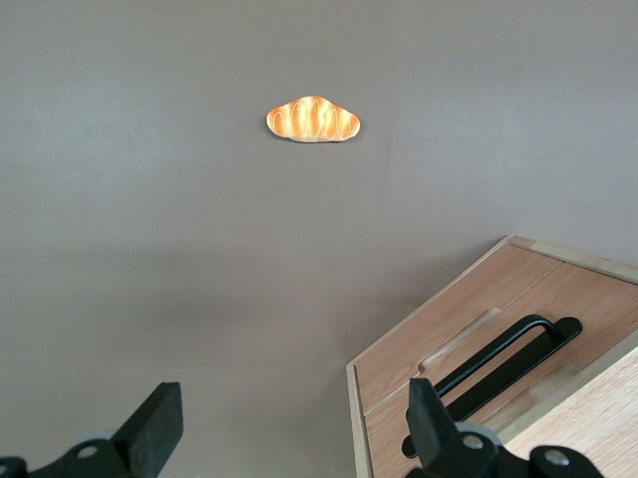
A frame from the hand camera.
[INFO] distance from camera to the cut-out grip at (458, 341): 18.5 in
[INFO] true distance the cut-out grip at (458, 341) to the top drawer at (589, 298): 5.9 in
[INFO] real distance pixel (223, 455) to the toy croissant at (313, 119): 22.7 in
[INFO] point-to-point distance pixel (323, 326)–pixel (351, 144): 11.4 in
[INFO] pixel (590, 319) distance to camera: 13.8 in
[INFO] pixel (590, 319) distance from pixel (507, 364): 3.3 in
[INFO] distance between pixel (525, 405) and pixel (603, 291): 5.4 in
